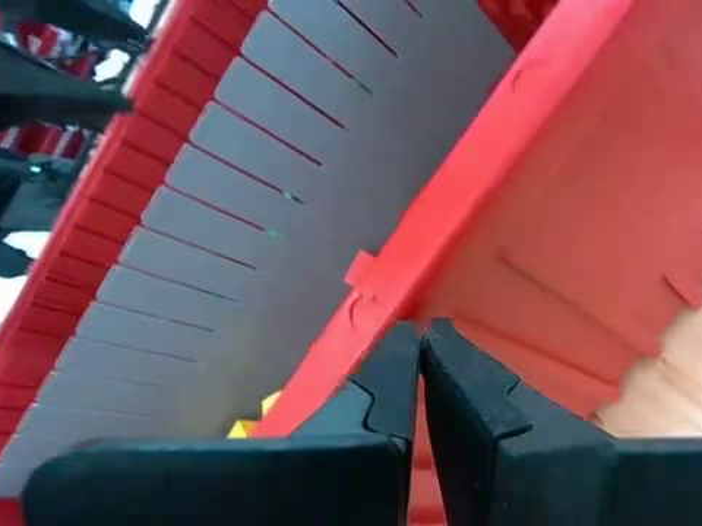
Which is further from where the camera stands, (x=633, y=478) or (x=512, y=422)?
(x=512, y=422)

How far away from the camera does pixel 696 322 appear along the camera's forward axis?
232 millimetres

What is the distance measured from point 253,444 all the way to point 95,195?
44.3 centimetres

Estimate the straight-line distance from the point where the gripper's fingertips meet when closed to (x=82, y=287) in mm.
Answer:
446

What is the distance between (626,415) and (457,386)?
8.74 inches

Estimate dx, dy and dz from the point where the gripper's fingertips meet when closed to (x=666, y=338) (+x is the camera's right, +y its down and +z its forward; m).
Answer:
(0.149, 0.021, 0.132)

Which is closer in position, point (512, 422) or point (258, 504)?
point (258, 504)

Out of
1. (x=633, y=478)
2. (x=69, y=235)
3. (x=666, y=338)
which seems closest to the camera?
(x=633, y=478)

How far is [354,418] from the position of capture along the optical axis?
63mm

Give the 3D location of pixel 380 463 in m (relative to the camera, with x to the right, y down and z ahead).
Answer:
(0.002, 0.015, 0.035)

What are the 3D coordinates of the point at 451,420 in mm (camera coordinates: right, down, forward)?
(16, 25, 76)

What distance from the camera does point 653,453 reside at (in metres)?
0.034

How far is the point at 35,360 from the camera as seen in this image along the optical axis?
484 mm

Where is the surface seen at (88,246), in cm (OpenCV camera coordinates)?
(-23.6, -1.5, 44.4)

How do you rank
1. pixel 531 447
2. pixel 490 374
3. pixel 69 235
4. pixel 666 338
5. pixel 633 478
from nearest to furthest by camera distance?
pixel 633 478 < pixel 531 447 < pixel 490 374 < pixel 666 338 < pixel 69 235

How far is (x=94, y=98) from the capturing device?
0.814 feet

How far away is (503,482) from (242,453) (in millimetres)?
34

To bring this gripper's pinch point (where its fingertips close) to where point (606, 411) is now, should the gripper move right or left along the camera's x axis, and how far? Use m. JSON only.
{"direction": "right", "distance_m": 0.121}

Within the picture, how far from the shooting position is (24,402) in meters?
0.475

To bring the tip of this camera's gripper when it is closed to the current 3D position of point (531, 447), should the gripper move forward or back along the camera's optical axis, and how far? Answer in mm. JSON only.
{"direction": "back", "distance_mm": 54}

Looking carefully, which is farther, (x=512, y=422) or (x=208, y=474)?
(x=512, y=422)

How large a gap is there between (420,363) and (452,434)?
0.017 metres

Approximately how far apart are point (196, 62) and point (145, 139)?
0.251 feet

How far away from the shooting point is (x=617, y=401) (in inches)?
9.64

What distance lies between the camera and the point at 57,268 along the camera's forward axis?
0.446m

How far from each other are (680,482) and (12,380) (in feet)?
1.880

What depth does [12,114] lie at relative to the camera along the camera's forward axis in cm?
23.4
